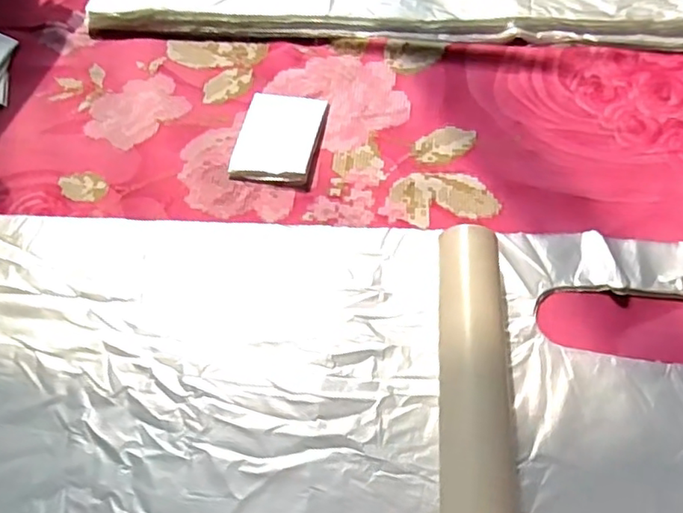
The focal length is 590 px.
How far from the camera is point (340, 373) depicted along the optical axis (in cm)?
37.1

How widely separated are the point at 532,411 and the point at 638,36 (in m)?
0.349

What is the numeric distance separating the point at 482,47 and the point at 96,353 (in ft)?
1.280

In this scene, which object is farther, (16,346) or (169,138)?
(169,138)

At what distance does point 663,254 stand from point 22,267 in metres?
0.446

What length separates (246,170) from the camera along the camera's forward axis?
0.455m

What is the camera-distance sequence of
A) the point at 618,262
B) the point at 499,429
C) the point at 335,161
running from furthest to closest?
1. the point at 335,161
2. the point at 618,262
3. the point at 499,429

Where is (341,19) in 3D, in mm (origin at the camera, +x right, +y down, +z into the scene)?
(0, -212, 534)

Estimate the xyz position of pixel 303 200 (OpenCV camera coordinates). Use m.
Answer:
(-0.028, -0.042, 0.447)

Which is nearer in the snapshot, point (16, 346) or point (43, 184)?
point (16, 346)

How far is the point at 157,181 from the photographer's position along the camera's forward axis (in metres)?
0.465

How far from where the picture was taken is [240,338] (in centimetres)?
38.6

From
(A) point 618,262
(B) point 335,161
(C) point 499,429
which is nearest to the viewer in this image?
(C) point 499,429

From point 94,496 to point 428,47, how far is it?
42.5 centimetres

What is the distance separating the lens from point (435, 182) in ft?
1.462

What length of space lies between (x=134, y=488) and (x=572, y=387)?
0.263 meters

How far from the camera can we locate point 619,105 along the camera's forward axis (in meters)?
0.473

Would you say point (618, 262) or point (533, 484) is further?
point (618, 262)

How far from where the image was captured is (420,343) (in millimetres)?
375

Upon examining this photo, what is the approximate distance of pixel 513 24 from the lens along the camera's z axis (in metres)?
0.516

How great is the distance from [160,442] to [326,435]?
0.099m

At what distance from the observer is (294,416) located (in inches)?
14.07

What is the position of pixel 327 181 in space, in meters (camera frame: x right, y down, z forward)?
(-0.011, -0.057, 0.454)
